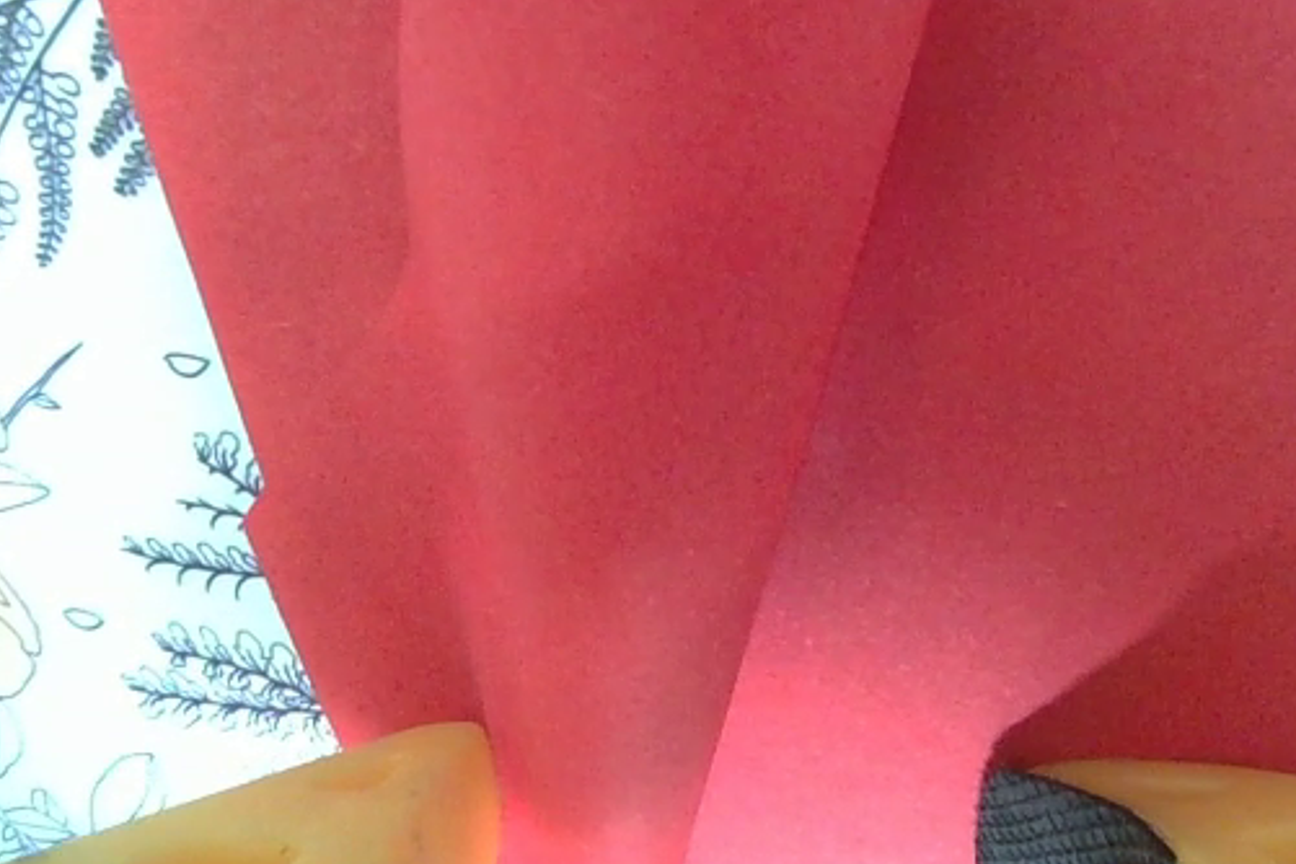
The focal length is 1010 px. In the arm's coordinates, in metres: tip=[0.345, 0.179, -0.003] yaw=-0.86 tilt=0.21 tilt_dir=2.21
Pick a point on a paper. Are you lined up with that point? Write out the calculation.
Paper: at (717, 278)
Spot straight below the gripper: (786, 764)
Error right in the image ~ -0.003 m
Error up in the image ~ 0.049 m
Image right, in the arm's axes = (cos(yaw), sin(yaw)) = (cos(-0.86), sin(-0.86)) = (0.652, -0.758)
Image up, in the arm's axes = (-sin(yaw), cos(yaw)) = (0.758, 0.652)
Move = error right * image right + error up * image up = -0.003 * (0.652, -0.758) + 0.049 * (0.758, 0.652) = (0.035, 0.034) m
Target = tip + move = (0.345, 0.179) + (0.035, 0.034) = (0.380, 0.213) m
Length of the move = sqrt(0.035**2 + 0.034**2) = 0.049 m
Lined up (within 0.02 m)? 0.049 >= 0.02, so no
